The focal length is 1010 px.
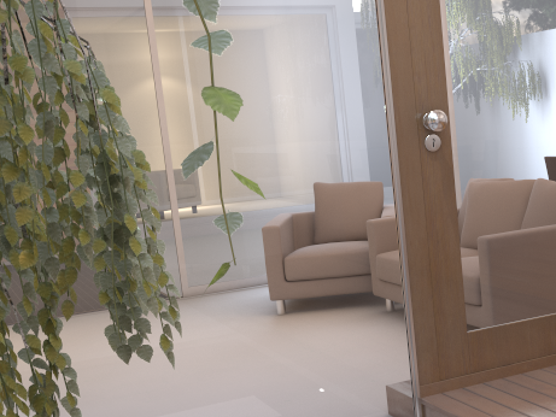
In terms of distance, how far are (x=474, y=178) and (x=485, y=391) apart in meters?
0.77

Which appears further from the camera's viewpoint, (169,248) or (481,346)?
(481,346)

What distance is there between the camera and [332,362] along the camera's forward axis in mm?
3544

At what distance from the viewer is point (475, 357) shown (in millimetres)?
3689

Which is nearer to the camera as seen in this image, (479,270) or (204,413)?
(204,413)

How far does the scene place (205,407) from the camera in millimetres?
3434

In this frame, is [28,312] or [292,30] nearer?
[28,312]

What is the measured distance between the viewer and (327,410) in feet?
11.6

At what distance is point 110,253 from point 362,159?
2.30 metres

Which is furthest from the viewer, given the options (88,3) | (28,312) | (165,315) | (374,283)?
(374,283)

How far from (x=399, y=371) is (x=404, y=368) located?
0.8 inches

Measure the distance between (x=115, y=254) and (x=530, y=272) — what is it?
2.69 m

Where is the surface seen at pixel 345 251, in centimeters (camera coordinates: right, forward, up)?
(22, 354, -14)

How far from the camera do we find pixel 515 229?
372cm

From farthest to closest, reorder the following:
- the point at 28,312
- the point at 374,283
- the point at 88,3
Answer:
the point at 374,283 → the point at 88,3 → the point at 28,312

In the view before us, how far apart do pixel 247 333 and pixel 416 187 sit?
736mm

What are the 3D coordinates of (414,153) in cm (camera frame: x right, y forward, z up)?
(45, 358, 19)

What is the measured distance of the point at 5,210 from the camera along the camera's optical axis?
1283 millimetres

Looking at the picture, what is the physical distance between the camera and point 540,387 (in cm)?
351

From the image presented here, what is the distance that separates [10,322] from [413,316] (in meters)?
1.21

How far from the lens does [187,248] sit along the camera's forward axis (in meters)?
3.40

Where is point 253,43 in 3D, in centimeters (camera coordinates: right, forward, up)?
(-7, 342, 51)

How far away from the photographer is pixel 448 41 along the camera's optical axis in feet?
11.8
